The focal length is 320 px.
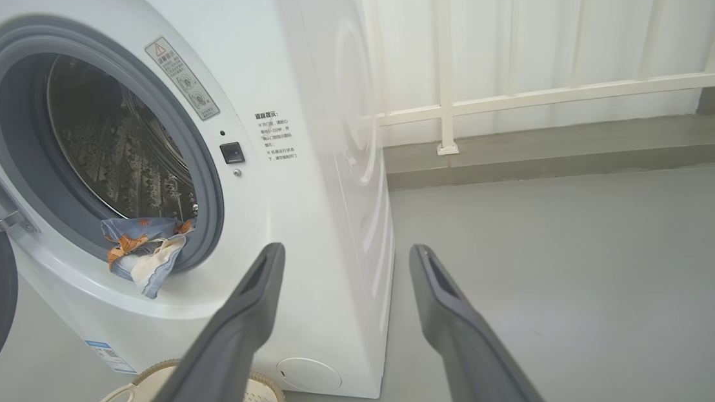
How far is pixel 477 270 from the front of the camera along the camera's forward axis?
0.71 metres

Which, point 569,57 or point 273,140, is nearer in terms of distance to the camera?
point 273,140

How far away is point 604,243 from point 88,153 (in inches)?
39.67

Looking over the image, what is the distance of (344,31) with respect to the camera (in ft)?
1.23

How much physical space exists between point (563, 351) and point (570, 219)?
14.73 inches

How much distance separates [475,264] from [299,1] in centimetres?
64.5

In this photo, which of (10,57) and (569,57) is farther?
(569,57)

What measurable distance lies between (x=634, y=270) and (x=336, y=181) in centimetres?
65.4

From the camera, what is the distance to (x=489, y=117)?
1.04 metres

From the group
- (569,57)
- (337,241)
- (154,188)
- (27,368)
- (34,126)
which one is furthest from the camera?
(569,57)

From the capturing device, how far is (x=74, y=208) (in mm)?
440

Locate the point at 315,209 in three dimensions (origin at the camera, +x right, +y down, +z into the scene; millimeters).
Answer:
(-41, 9, 309)

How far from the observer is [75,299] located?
1.591 feet

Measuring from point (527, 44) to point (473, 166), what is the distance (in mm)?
356

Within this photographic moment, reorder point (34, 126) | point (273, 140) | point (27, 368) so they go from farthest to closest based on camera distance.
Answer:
1. point (27, 368)
2. point (34, 126)
3. point (273, 140)

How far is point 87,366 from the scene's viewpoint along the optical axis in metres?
0.65

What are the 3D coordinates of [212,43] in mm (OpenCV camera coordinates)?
(-115, -125, 241)

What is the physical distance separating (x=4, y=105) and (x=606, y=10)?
48.11 inches

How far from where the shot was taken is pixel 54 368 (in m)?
0.66

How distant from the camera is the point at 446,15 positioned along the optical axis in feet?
2.72

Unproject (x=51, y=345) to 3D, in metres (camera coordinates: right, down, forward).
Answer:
(-0.774, 0.367, 0.714)

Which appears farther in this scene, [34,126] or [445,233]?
[445,233]

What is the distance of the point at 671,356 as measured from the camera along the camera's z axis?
481 millimetres
